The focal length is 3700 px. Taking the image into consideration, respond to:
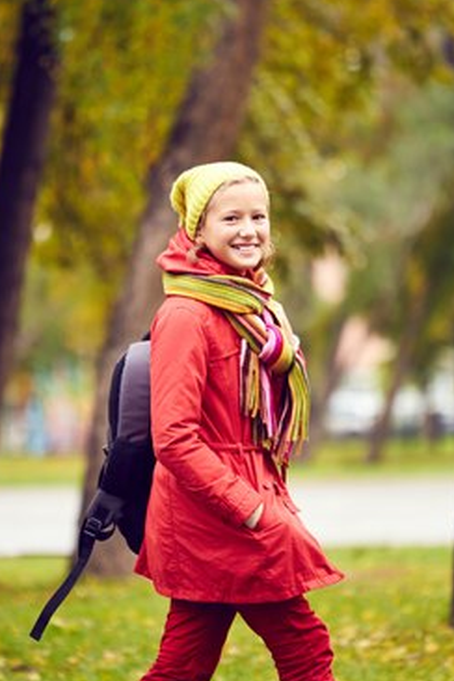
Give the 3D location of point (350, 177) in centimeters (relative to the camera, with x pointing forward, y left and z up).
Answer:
(6926, -232, 305)

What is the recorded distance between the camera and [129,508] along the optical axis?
1051 cm

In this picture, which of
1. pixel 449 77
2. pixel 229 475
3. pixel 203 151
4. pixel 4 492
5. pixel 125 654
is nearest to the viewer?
pixel 229 475

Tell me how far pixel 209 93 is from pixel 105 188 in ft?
30.6

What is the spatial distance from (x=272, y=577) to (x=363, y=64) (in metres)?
27.1

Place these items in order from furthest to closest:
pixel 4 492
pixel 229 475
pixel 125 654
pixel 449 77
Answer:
pixel 4 492 → pixel 449 77 → pixel 125 654 → pixel 229 475

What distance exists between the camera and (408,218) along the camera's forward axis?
7070 centimetres

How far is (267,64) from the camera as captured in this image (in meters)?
36.2

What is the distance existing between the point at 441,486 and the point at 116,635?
39966 mm

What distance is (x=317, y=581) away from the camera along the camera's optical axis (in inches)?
400

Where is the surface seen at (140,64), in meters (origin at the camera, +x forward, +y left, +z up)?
(30.09, 0.70, 2.25)

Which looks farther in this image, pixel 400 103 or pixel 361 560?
pixel 400 103

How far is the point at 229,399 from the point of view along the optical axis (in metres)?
10.2

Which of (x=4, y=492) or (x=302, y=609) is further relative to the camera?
(x=4, y=492)

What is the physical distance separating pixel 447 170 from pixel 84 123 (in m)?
33.3

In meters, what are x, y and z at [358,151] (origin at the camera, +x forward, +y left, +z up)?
(69.57, -2.47, 3.55)

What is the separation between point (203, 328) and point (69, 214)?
26801 millimetres

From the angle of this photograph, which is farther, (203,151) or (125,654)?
(203,151)

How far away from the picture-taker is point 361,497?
54182 millimetres

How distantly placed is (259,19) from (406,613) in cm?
782

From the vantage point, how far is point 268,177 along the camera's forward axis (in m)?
34.9

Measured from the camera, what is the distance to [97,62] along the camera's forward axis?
93.9ft

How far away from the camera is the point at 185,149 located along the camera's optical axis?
27.7 meters
